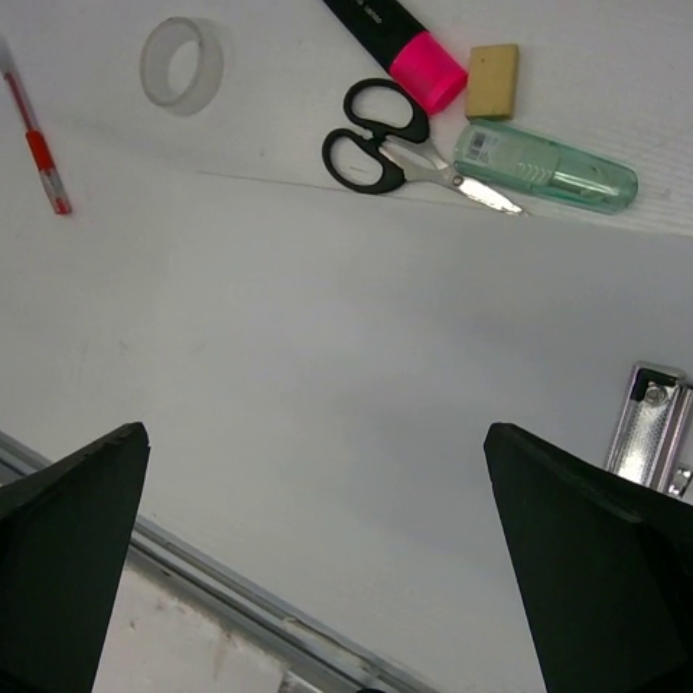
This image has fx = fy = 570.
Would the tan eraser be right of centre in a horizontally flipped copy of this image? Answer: No
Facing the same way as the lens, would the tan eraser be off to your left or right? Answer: Right
